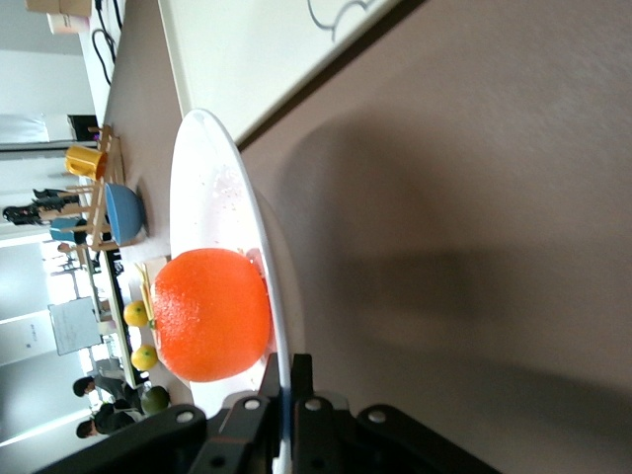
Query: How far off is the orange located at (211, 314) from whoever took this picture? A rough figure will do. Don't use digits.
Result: Seventeen centimetres.
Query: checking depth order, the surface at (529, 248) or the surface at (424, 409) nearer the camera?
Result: The surface at (529, 248).
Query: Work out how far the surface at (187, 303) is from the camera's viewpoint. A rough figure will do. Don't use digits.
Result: Seventeen centimetres.
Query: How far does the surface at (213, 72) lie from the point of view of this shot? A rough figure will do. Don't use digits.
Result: Thirty-seven centimetres.
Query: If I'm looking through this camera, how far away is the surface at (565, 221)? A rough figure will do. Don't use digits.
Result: Fourteen centimetres.
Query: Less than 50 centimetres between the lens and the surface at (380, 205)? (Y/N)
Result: Y.
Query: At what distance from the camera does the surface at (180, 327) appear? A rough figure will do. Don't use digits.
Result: Seventeen centimetres.
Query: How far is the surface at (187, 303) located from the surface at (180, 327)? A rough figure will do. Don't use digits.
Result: One centimetre.
